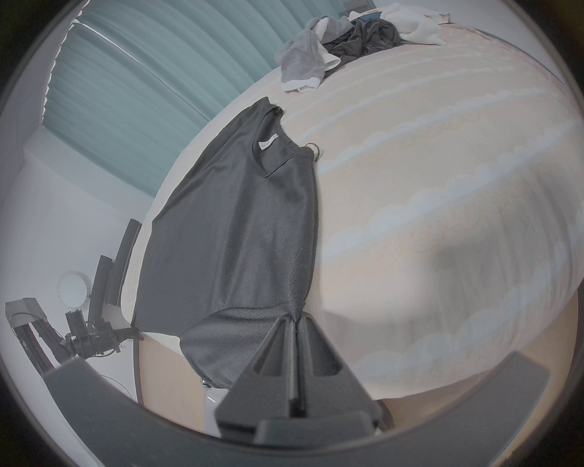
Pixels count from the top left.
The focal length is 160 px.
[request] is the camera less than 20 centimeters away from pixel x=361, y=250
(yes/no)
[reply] Yes
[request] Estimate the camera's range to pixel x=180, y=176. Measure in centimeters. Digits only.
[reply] 56.3
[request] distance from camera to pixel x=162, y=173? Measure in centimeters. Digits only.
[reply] 168.1
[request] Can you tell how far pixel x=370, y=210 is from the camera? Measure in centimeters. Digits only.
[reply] 9.9
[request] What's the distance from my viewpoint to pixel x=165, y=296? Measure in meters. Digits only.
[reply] 0.222
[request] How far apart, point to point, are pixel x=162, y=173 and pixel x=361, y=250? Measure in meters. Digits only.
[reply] 2.524
